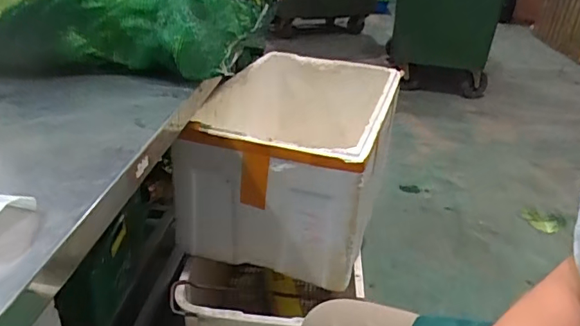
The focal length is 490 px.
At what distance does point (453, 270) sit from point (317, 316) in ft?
4.755

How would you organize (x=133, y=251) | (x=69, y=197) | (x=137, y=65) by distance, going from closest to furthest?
(x=69, y=197) < (x=137, y=65) < (x=133, y=251)

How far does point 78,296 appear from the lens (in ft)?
3.531

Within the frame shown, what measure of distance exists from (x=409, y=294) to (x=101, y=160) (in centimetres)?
134.8

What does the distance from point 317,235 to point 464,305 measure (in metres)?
0.977

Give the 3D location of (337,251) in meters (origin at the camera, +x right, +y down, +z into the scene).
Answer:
(0.104, 0.195, 1.090)

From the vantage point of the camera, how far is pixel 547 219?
7.226 ft

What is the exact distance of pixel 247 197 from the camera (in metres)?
1.131

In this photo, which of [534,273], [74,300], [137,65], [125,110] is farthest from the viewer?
[534,273]

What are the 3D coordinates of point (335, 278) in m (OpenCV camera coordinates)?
(0.104, 0.266, 1.138)

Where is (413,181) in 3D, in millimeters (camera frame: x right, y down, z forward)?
(605, 93, 2431)

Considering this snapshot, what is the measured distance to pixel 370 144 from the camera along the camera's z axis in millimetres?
1117

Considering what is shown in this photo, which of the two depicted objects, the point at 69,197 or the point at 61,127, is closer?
the point at 69,197

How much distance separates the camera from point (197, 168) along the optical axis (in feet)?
3.683

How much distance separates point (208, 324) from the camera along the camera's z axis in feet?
3.535

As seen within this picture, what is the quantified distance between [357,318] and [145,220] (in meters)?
1.174

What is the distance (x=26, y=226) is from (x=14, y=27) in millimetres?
664

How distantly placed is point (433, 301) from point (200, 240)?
1.021 metres

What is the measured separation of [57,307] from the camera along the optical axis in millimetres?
995

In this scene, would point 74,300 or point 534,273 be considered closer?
point 74,300

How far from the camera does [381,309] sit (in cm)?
58.9

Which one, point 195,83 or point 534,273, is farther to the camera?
point 534,273

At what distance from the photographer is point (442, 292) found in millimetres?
1792
